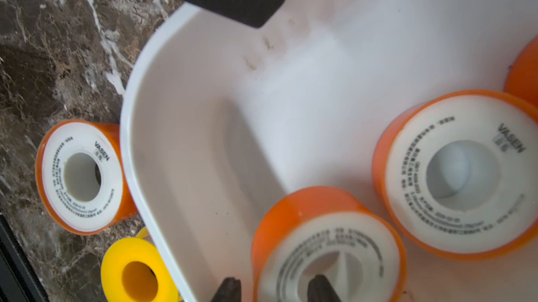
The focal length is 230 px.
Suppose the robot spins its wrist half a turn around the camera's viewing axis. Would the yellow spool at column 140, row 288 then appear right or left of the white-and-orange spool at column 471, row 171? Right.
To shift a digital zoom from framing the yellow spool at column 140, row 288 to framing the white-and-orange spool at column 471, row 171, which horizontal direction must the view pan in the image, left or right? Right.
